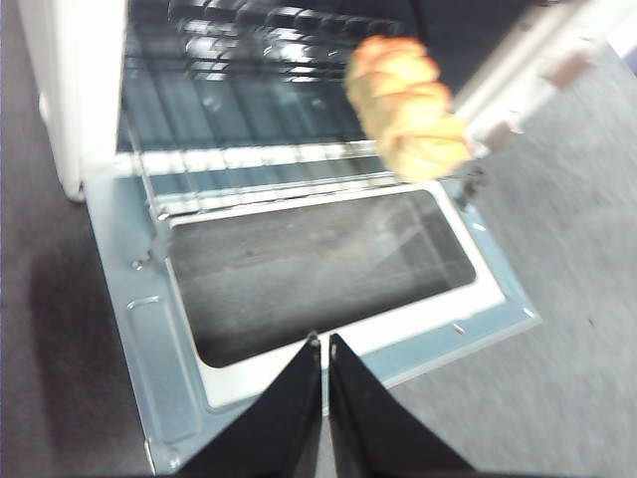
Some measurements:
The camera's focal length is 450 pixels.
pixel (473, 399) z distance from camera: 0.35 meters
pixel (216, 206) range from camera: 0.29 meters
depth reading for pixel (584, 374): 0.41 meters
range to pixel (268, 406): 0.08 meters
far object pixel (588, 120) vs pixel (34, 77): pixel (588, 120)
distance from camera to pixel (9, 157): 0.29 meters
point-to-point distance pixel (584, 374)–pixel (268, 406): 0.42 meters
